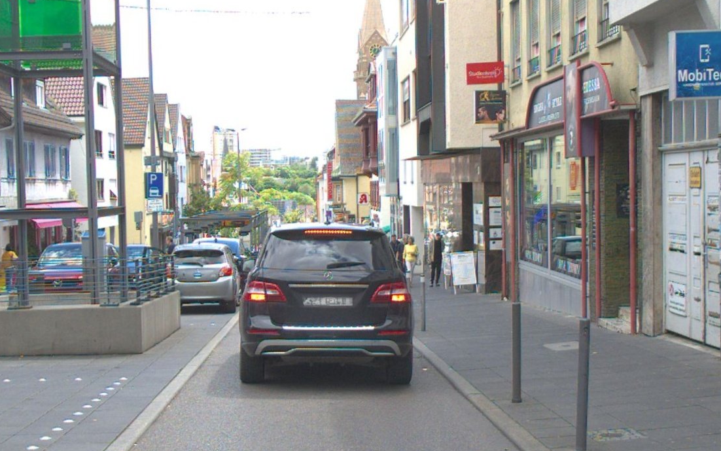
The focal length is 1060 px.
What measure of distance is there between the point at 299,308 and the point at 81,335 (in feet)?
15.5

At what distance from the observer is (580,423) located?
8766mm

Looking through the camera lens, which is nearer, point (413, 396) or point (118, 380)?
point (413, 396)

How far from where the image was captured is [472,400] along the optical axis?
415 inches

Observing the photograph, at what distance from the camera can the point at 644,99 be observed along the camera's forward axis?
48.4 feet

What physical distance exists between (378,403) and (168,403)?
6.75 feet

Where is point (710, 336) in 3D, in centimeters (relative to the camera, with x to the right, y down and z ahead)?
(424, 128, 1290)

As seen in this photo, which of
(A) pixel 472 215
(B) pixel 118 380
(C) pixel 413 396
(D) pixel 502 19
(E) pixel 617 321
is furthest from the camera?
(A) pixel 472 215

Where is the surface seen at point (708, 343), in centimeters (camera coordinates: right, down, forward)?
(426, 138, 1304)

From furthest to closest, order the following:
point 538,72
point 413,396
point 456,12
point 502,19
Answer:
point 456,12
point 502,19
point 538,72
point 413,396

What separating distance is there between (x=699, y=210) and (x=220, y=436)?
738cm

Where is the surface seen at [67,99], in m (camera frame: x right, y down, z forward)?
(-16.28, -6.64, 58.37)

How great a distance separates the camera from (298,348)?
1078 centimetres

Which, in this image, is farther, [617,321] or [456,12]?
[456,12]

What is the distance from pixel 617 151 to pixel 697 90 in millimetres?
5424

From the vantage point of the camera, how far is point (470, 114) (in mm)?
27668

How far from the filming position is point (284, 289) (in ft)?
35.5

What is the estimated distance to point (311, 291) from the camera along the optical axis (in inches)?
430

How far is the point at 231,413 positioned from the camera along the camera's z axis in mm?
9789

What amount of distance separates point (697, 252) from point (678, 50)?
10.4 feet

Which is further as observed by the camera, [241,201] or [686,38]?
[241,201]

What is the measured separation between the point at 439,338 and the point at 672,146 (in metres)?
4.88

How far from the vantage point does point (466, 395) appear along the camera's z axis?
11.0 metres
